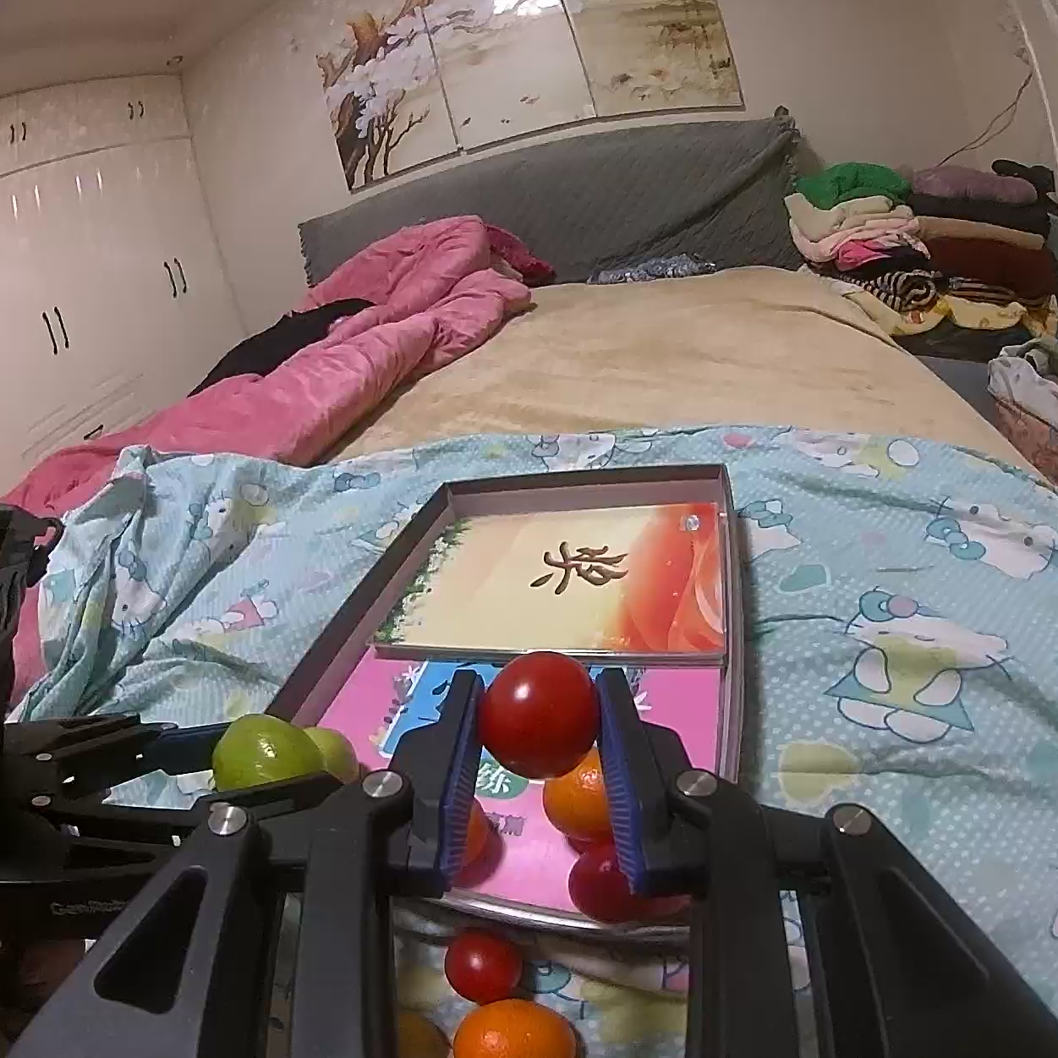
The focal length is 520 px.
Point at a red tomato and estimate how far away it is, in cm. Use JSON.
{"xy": [540, 712], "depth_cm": 10.4}
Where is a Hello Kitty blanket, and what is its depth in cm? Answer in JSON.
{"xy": [954, 666], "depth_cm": 17.9}
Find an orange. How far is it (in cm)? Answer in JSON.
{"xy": [573, 800], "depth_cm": 16.7}
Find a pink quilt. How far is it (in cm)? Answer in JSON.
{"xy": [432, 281], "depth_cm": 139.3}
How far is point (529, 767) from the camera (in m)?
0.107
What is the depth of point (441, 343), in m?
0.995
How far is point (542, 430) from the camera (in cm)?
54.5
